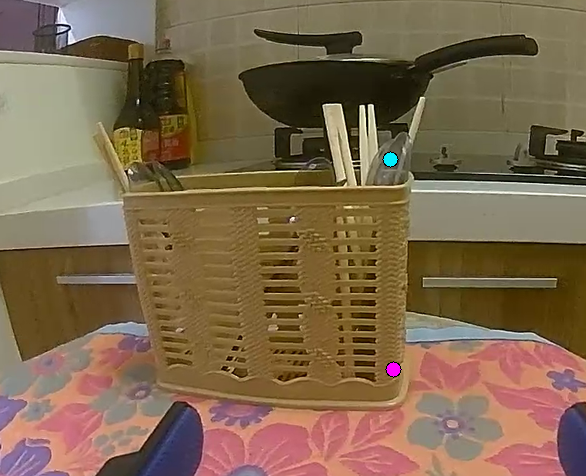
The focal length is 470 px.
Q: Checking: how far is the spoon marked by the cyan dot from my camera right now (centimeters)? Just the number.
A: 30.5
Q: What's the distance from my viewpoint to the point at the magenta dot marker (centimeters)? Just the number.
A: 28.6
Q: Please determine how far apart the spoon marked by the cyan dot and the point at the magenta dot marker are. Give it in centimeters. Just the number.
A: 13.7
